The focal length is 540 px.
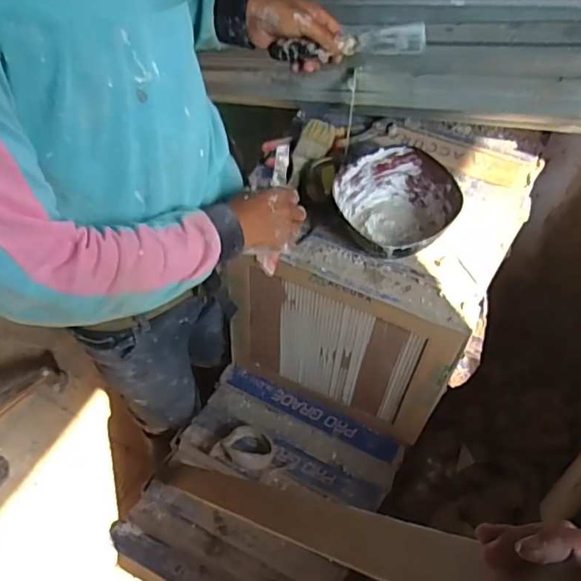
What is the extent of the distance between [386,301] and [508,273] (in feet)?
2.01

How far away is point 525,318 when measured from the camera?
1.44m

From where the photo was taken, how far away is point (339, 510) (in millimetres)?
1015

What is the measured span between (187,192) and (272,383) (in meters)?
0.62

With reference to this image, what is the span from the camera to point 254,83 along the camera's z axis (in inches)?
40.08

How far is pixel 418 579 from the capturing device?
35.5cm

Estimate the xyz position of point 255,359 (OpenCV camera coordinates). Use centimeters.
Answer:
(-7.0, 14.1, 110.1)

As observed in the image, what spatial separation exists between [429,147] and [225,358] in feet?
2.01

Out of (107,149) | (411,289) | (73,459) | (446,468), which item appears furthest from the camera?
(73,459)

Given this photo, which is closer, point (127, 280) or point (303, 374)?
point (127, 280)

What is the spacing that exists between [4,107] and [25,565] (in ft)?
4.60

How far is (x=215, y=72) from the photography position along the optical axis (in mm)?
1052

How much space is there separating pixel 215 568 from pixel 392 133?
0.85m

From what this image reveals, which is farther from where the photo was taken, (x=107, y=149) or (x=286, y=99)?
(x=286, y=99)

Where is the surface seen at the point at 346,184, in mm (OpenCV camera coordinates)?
(82, -153, 811)

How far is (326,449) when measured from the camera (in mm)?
1081

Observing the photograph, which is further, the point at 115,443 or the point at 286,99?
the point at 115,443

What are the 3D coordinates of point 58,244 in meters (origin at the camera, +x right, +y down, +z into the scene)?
(-0.200, -0.038, 0.489)

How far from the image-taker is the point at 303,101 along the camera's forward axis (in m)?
0.96

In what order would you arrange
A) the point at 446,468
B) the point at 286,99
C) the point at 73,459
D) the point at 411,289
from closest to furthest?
the point at 411,289 → the point at 286,99 → the point at 446,468 → the point at 73,459

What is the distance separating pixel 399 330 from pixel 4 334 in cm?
144.8

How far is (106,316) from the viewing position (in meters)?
0.55

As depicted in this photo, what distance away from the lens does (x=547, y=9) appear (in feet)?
2.66
